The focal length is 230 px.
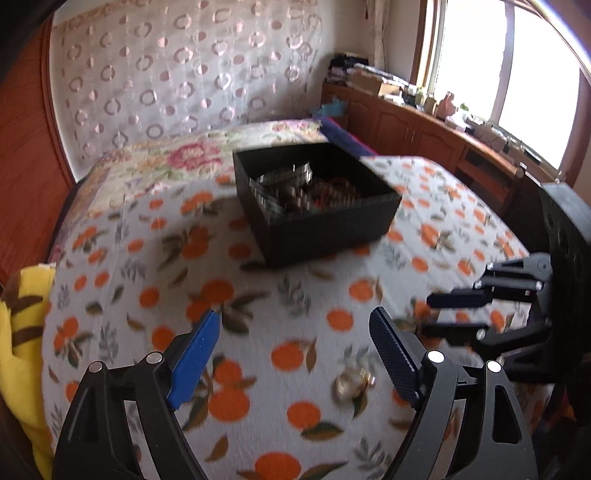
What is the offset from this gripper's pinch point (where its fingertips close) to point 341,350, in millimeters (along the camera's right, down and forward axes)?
(33, 36, 18)

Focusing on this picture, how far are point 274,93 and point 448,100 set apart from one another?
1440 millimetres

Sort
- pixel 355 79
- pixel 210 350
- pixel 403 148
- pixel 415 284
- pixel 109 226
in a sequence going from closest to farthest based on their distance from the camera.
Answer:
pixel 210 350
pixel 415 284
pixel 109 226
pixel 403 148
pixel 355 79

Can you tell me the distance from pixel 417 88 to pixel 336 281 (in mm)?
2003

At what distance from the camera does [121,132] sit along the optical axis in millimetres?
1287

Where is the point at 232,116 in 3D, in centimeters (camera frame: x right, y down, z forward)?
(-55.4, -119.5, 171.4)

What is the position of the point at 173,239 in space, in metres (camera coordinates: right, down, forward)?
(-0.123, -0.012, 0.207)

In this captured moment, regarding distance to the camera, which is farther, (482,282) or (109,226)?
(109,226)

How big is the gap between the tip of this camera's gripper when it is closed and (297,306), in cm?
4.0

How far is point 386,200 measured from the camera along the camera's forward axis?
0.586 feet

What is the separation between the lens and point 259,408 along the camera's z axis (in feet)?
0.385

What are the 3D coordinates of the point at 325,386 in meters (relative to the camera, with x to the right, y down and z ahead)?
(0.020, 0.089, 0.130)

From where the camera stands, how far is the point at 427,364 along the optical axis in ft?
0.210

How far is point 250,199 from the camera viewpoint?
18.5 centimetres

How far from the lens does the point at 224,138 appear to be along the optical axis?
1034 millimetres

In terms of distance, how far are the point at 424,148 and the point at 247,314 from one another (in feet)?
4.965

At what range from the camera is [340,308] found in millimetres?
171

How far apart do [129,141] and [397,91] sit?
2.239m

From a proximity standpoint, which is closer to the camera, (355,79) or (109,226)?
(109,226)

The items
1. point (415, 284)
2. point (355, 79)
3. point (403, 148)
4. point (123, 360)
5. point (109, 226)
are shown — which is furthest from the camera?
point (355, 79)

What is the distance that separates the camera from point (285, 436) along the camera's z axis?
0.106m

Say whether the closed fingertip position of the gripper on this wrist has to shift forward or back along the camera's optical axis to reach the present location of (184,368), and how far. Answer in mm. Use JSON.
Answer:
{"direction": "back", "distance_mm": 62}

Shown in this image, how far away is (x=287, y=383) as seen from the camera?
0.429ft

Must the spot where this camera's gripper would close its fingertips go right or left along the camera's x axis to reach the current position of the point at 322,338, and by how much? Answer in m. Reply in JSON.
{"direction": "right", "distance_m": 0.020}

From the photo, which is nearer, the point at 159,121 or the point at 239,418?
the point at 239,418

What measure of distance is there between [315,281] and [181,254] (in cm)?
12.6

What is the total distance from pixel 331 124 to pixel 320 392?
142.6 centimetres
